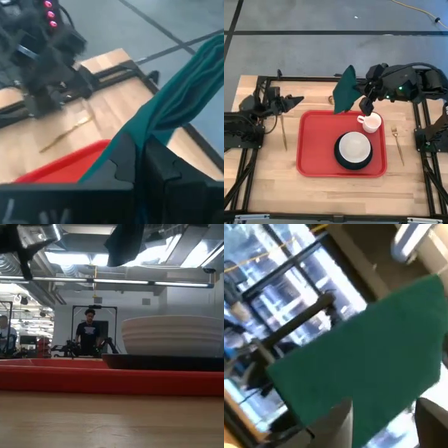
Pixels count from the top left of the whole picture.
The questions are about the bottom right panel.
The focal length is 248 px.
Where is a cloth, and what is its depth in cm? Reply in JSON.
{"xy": [368, 372], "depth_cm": 27.3}
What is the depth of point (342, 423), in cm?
7.6
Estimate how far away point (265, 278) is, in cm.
326.7
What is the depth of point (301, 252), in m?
3.35
